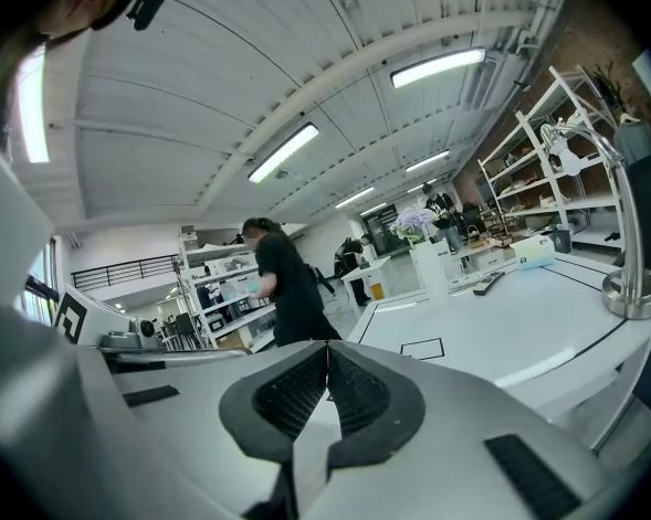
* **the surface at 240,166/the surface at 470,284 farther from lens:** The surface at 240,166.
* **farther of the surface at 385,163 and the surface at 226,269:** The surface at 385,163.
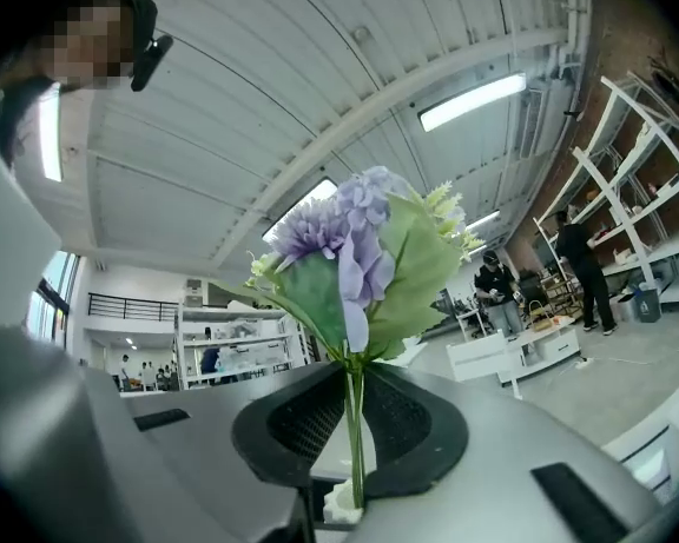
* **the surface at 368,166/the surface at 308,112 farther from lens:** The surface at 368,166.
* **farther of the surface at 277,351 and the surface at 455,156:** The surface at 277,351.
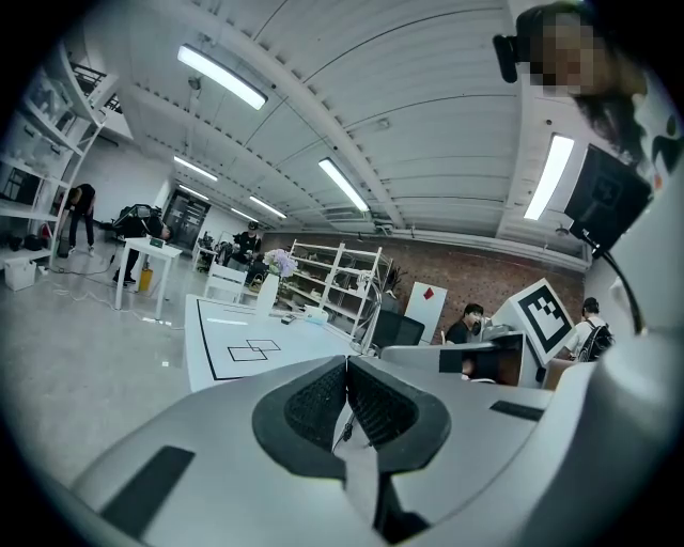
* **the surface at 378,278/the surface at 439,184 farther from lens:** The surface at 378,278.
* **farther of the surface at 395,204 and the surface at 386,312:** The surface at 395,204.
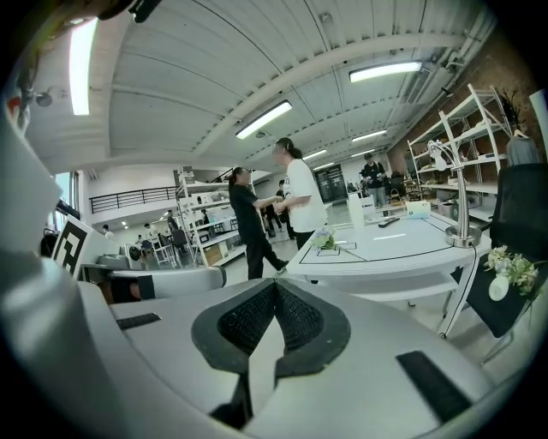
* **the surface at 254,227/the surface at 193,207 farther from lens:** The surface at 193,207.
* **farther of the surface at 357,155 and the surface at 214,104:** The surface at 357,155.
